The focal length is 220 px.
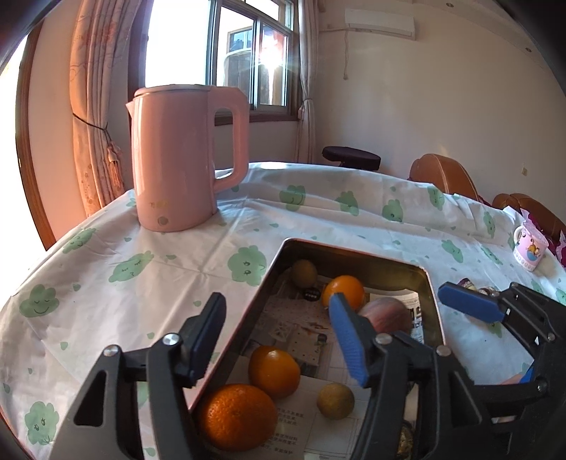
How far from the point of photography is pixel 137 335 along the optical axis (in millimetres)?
151

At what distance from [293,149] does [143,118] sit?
7.064 ft

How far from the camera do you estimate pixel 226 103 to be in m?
0.258

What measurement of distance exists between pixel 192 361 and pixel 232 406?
0.144 feet

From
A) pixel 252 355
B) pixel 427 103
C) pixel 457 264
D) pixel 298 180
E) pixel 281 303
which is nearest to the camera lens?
pixel 252 355

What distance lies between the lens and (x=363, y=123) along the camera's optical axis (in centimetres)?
202.2

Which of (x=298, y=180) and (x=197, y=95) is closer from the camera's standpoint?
(x=197, y=95)

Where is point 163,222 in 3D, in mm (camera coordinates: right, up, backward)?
(-165, 29, -286)

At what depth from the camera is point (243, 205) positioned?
1.184 ft

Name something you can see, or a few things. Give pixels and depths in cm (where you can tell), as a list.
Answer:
- metal tin [433,308]: 14.0 cm
- cartoon mug [530,248]
- pink kettle [184,159]: 26.5 cm

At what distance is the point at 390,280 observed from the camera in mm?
201

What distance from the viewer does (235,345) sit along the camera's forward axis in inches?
5.08

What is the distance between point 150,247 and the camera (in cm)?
25.8

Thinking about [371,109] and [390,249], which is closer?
[390,249]

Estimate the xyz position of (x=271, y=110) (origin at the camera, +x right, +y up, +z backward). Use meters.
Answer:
(-0.052, 1.204, -1.722)

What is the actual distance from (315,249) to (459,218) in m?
0.364

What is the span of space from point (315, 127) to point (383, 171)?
0.939m

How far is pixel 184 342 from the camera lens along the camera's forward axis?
73 millimetres
